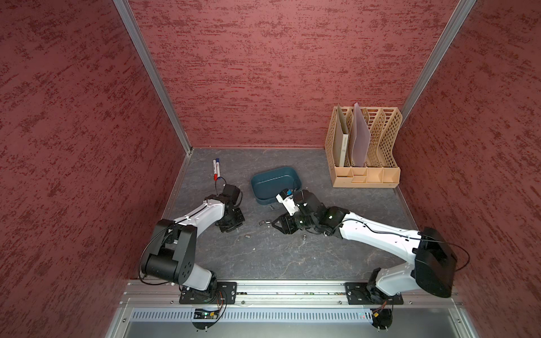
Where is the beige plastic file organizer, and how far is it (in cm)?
(382, 170), 101.8 cm
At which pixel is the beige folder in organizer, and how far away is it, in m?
(341, 134), 0.879 m
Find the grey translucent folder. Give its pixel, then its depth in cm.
(359, 143), 105.0 cm
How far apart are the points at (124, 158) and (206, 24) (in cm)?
58.4
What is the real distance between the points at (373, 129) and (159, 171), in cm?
113.9
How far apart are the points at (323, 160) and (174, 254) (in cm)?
91.8
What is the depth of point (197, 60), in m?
0.867
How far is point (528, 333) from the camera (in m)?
0.550
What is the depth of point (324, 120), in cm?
111.8
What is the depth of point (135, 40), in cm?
79.0
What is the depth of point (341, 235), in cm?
56.6
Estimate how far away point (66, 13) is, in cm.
54.0
